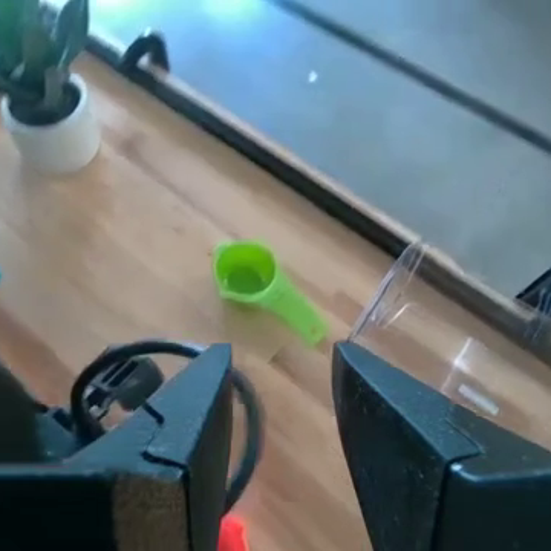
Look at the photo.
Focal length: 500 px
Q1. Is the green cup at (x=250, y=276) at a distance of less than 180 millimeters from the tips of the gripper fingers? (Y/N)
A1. N

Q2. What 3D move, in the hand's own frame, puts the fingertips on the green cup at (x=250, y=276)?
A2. left by 1 millimeter; down by 134 millimeters; forward by 410 millimeters

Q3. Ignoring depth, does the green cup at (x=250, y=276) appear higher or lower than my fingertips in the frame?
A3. higher

